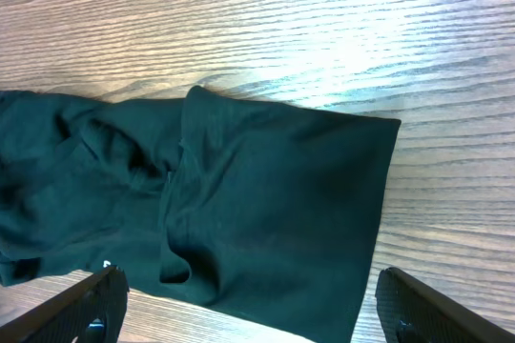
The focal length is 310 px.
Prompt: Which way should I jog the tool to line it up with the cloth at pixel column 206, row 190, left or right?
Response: Left

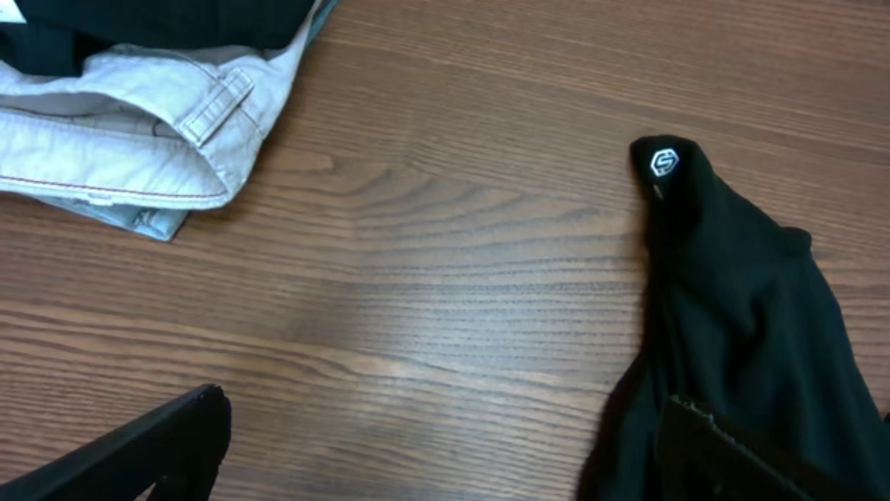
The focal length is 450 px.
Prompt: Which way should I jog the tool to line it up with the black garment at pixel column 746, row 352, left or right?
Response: Right

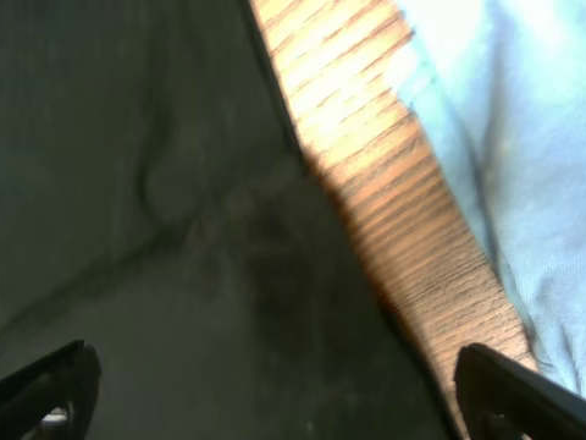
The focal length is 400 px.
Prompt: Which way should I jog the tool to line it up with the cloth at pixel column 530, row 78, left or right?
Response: Right

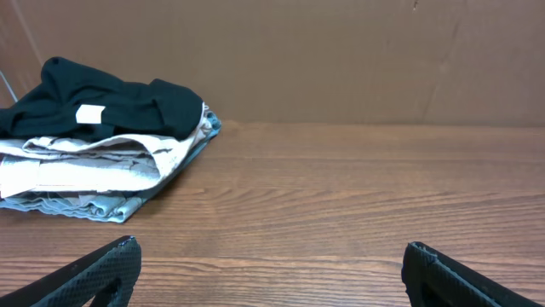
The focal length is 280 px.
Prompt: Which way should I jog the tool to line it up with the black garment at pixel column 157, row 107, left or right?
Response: Left

